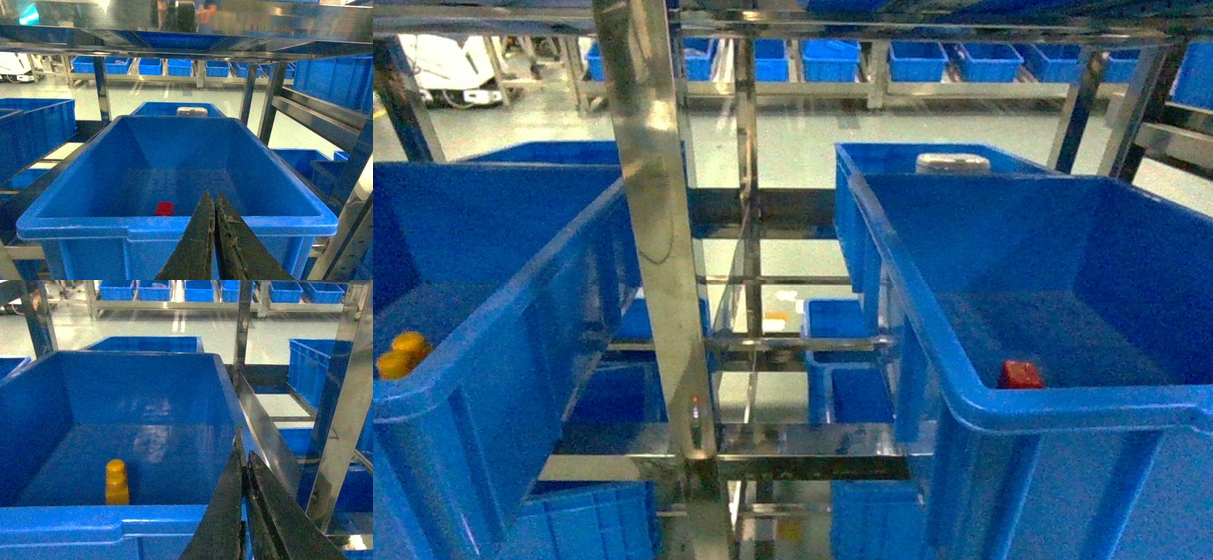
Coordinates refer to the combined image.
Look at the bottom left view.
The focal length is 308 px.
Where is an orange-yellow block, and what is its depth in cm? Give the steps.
Location: (116, 482)
Endpoints: (106, 481), (126, 481)
Span in pixels = 126 - 106 = 20 px
True span ~ 2.8 cm
Distance from the camera = focal length * true span / span in pixels = 308 * 2.8 / 20 = 43.1 cm
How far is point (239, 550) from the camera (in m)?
0.06
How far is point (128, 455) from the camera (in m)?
0.59
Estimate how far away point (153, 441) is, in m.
0.64
